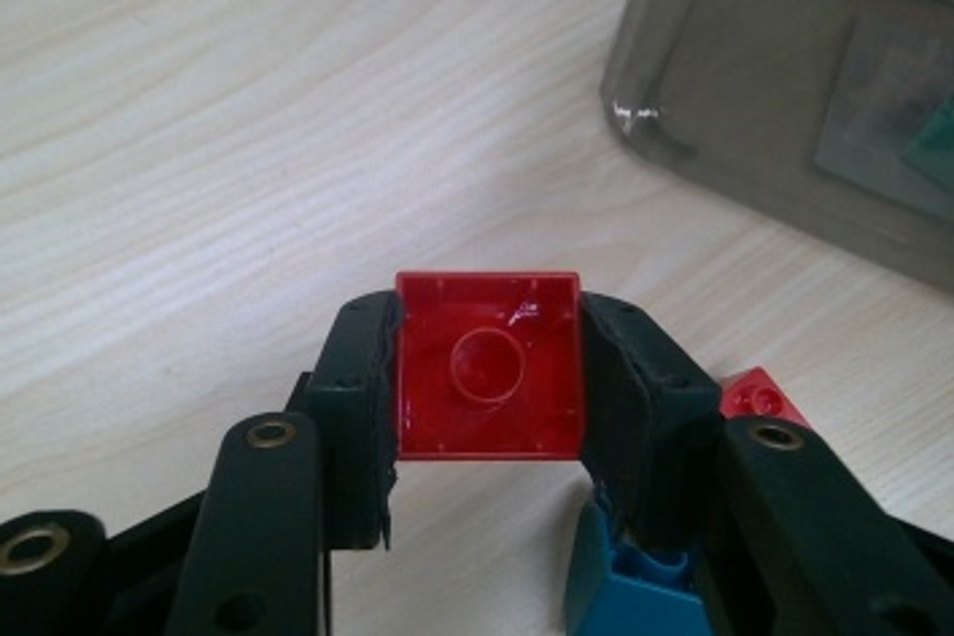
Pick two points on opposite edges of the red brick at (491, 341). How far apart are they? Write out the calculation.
True span ≈ 3.3 cm
Opposite edges: (491, 273), (491, 459)
Apparent span = 459 - 273 = 186 px
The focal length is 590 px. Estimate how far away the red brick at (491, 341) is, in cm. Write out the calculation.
Depth = focal length * true span / apparent span = 590 * 3.3 / 186 = 10.5 cm
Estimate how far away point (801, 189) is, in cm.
19.1
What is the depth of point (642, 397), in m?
0.078
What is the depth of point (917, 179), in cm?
19.2
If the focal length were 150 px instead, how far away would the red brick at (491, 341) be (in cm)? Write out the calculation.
Depth = focal length * true span / apparent span = 150 * 3.3 / 186 = 2.7 cm
